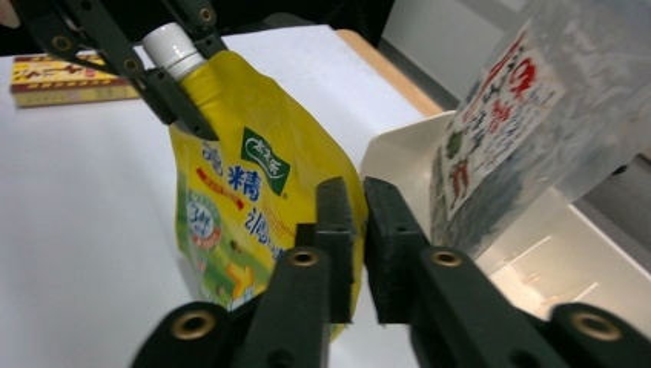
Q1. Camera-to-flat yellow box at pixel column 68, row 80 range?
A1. From the look of it, the flat yellow box at pixel column 68, row 80 is 35.7 centimetres from the camera.

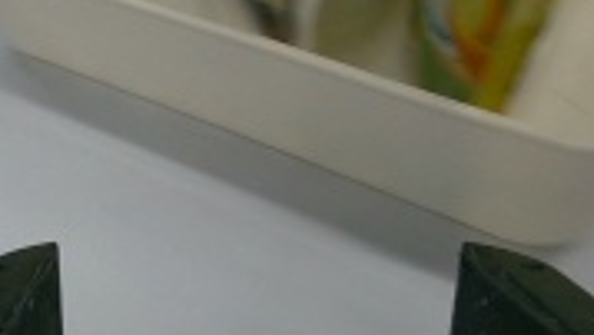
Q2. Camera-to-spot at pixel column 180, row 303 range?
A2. From the look of it, the spot at pixel column 180, row 303 is 19.1 centimetres from the camera.

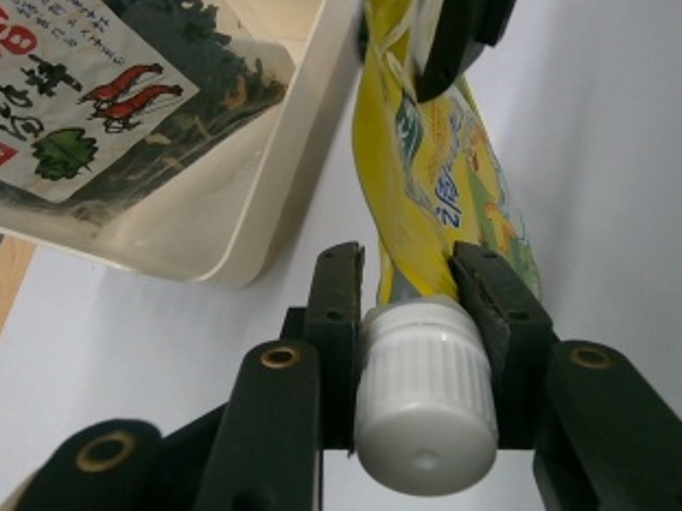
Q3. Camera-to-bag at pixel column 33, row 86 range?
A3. From the look of it, the bag at pixel column 33, row 86 is 20.1 centimetres from the camera.

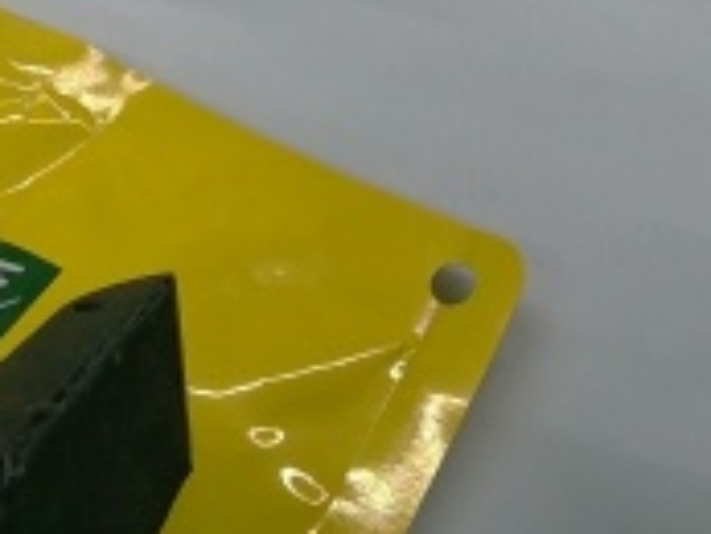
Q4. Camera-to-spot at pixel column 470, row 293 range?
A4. From the look of it, the spot at pixel column 470, row 293 is 13.3 centimetres from the camera.

